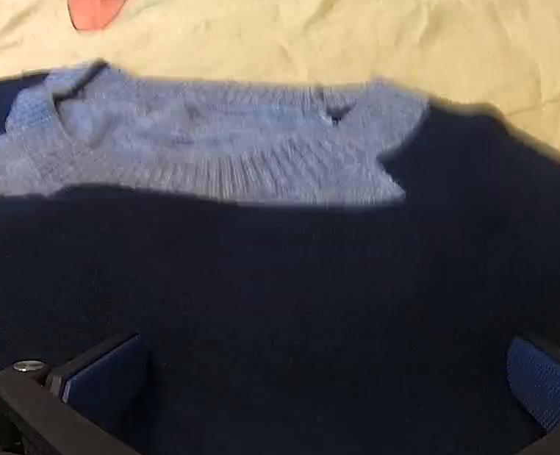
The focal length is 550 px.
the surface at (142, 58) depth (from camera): 30.3 centimetres.
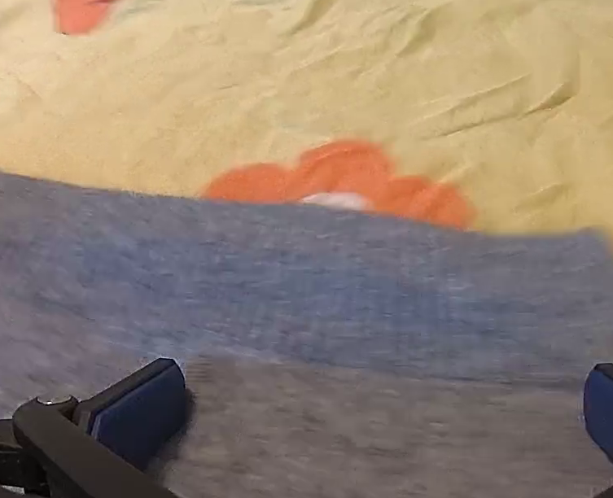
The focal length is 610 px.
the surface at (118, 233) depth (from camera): 20.6 centimetres.
